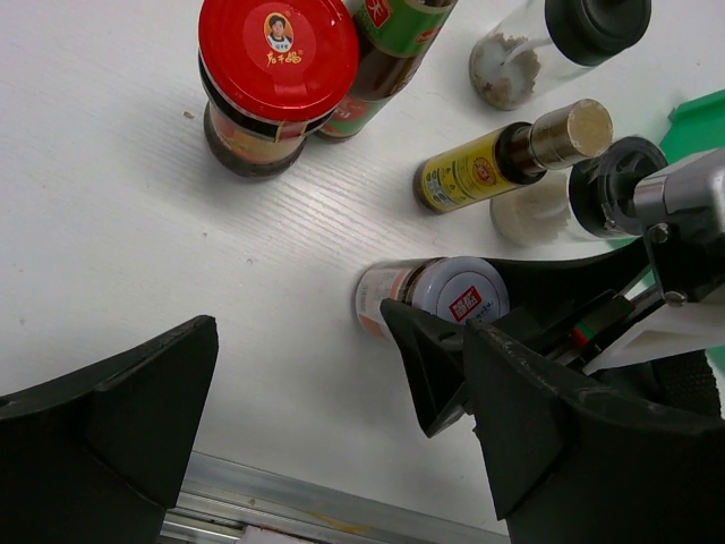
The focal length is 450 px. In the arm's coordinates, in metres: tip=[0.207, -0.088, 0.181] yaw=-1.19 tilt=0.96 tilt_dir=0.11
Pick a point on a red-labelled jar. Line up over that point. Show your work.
Red-labelled jar: pixel (278, 61)
Going straight down, the gripper lands at: (261, 306)
Gap right in the image ≈ -0.014 m (as if seen from straight overhead; perspective puts the point's pixel right of the landing spot)
Gap up in the image ≈ 0.105 m
Image right, in the arm's axes = (cos(yaw), sin(yaw)) = (cos(-1.19), sin(-1.19)) = (0.372, -0.928)
Image up, in the arm's axes = (-sin(yaw), cos(yaw)) = (0.928, 0.372)
Move = gap right × image right + gap up × image up = -0.014 × (0.372, -0.928) + 0.105 × (0.928, 0.372) = (0.092, 0.052) m
Target = tip + move = (0.207, -0.088) + (0.092, 0.052) = (0.299, -0.036) m
Distance to move = √(0.092² + 0.052²) = 0.106 m
Lined up to begin with (within 0.02 m)? 0.106 ≥ 0.02, so no
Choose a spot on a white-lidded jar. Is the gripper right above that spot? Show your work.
White-lidded jar: pixel (459, 289)
Going straight down, the gripper lands at: (261, 306)
Gap right in the image ≈ 0.094 m
Gap up in the image ≈ 0.012 m
Image right, in the arm's axes = (cos(yaw), sin(yaw)) = (cos(-1.19), sin(-1.19)) = (0.372, -0.928)
Image up, in the arm's axes = (-sin(yaw), cos(yaw)) = (0.928, 0.372)
Move = gap right × image right + gap up × image up = 0.094 × (0.372, -0.928) + 0.012 × (0.928, 0.372) = (0.046, -0.083) m
Target = tip + move = (0.207, -0.088) + (0.046, -0.083) = (0.253, -0.171) m
Distance to move = √(0.046² + (-0.083)²) = 0.095 m
Lined up (within 0.02 m)? 0.095 ≥ 0.02, so no
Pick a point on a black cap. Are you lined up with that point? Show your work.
Black cap: pixel (590, 31)
Going straight down, the gripper lands at: (261, 306)
Gap right in the image ≈ 0.175 m
Gap up in the image ≈ 0.166 m
Image right, in the arm's axes = (cos(yaw), sin(yaw)) = (cos(-1.19), sin(-1.19)) = (0.372, -0.928)
Image up, in the arm's axes = (-sin(yaw), cos(yaw)) = (0.928, 0.372)
Move = gap right × image right + gap up × image up = 0.175 × (0.372, -0.928) + 0.166 × (0.928, 0.372) = (0.219, -0.101) m
Target = tip + move = (0.207, -0.088) + (0.219, -0.101) = (0.426, -0.189) m
Distance to move = √(0.219² + (-0.101)²) = 0.241 m
Lined up (within 0.02 m)? 0.241 ≥ 0.02, so no
